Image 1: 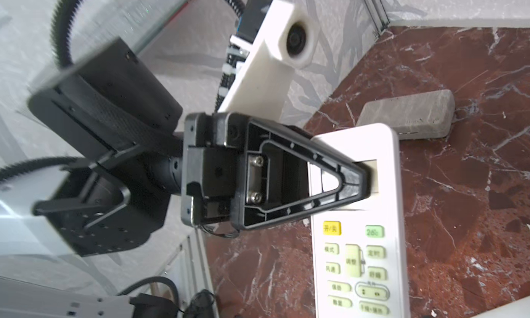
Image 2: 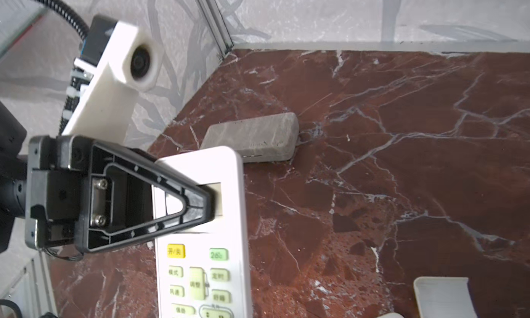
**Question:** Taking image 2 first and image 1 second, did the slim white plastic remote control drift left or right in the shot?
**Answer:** Right

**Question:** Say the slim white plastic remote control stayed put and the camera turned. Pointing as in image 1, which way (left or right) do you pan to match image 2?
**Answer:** Right

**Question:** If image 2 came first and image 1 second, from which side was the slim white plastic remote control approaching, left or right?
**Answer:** Left

